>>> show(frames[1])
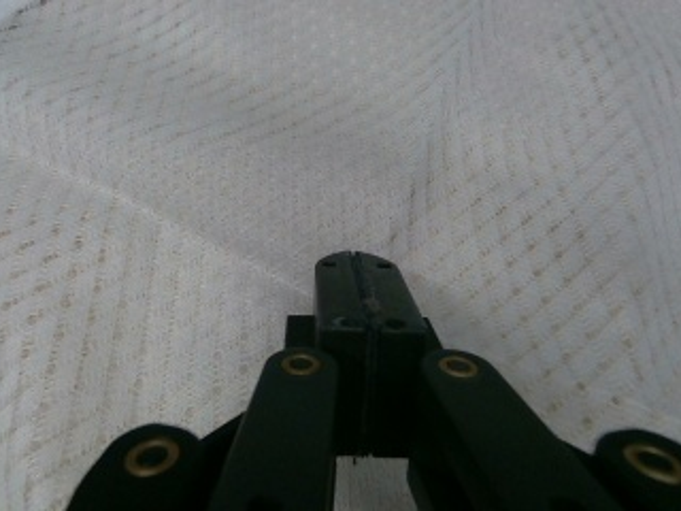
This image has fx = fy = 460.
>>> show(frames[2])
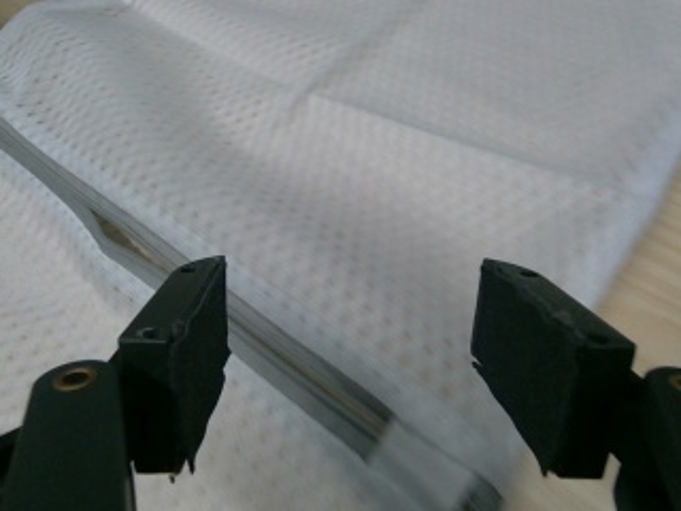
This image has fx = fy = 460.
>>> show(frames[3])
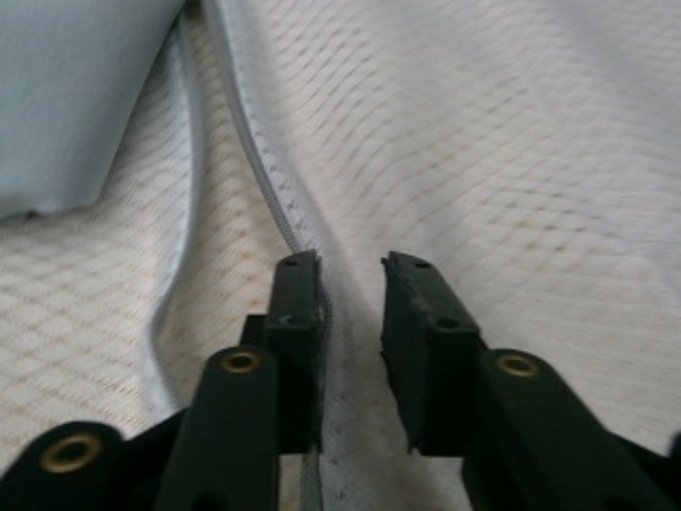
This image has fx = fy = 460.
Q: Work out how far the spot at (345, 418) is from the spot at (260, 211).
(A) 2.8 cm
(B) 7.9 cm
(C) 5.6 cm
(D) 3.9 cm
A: C
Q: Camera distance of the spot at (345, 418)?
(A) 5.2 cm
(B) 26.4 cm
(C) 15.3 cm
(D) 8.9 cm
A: D
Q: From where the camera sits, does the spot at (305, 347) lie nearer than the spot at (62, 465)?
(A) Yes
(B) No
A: B
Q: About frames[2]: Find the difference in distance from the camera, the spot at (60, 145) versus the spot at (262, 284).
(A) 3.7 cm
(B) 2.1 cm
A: A
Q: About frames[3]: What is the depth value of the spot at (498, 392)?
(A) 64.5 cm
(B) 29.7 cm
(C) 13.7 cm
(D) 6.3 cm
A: D
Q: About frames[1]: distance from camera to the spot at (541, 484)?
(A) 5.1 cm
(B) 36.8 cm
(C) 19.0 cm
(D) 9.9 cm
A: A
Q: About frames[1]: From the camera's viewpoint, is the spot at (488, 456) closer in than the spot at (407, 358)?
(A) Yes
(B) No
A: A
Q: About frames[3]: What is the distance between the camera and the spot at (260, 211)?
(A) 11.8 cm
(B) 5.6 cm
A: A
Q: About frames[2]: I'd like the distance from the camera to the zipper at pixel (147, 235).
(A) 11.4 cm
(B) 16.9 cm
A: B
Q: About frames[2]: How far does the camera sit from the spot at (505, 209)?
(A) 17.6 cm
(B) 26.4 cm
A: A
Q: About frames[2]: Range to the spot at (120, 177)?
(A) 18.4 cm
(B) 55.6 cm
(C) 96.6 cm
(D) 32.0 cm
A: A
